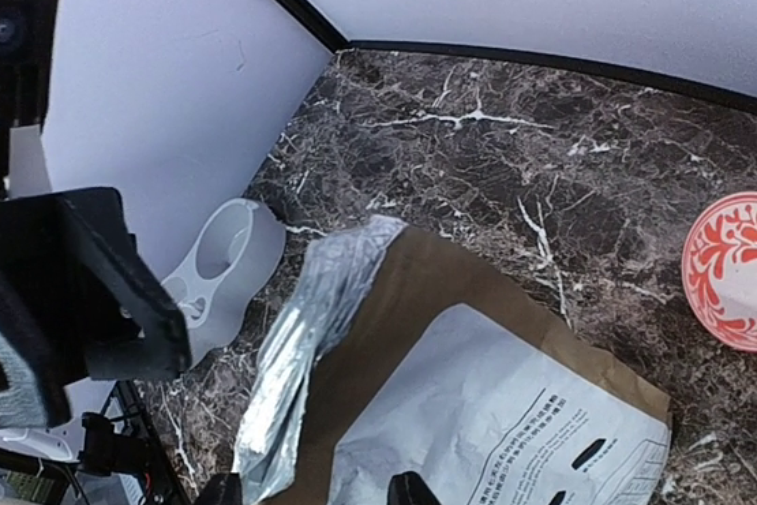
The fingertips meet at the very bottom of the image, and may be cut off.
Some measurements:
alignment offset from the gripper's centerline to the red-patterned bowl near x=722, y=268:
Right 307 millimeters; down 32 millimeters.
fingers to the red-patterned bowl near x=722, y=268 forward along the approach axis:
169 millimeters.
